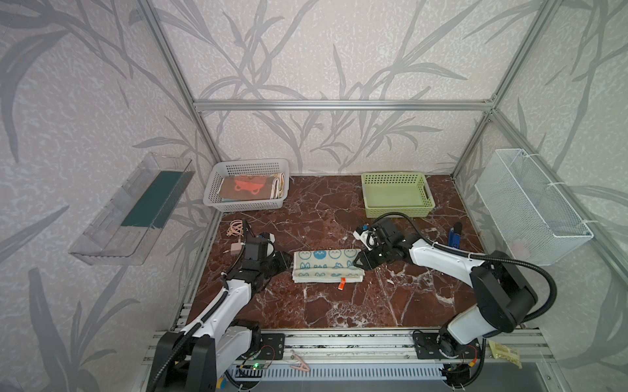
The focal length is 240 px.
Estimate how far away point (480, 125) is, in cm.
104.3
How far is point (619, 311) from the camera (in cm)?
57.2
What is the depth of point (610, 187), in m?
0.59
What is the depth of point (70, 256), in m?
0.53
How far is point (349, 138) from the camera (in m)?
1.13
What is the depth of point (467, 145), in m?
1.14
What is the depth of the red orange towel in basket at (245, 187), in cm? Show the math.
True span ≈ 24.6 cm
Edge pixels: (219, 187), (271, 187)
Span in the image = 271 - 219 = 52 px
Depth = focal length * true span / span in the image = 240 * 24.6 / 52 = 113.5 cm
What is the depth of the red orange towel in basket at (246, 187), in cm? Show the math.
True span ≈ 12.7 cm
Edge pixels: (246, 174), (246, 200)
Span in the image = 200 - 174 = 26 px
Depth = focal length * true span / span in the image = 240 * 12.7 / 26 = 117.2 cm
